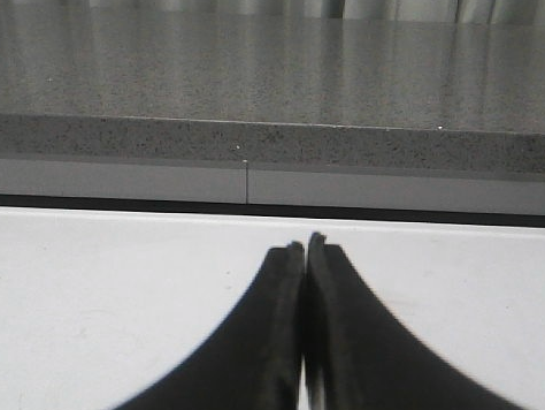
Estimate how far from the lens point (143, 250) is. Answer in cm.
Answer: 49.5
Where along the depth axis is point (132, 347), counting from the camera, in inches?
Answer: 15.4
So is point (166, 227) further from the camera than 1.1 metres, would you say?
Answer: No
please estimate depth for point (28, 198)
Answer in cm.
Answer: 56.7
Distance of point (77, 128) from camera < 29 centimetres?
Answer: No
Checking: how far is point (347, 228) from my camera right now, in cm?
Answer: 53.2
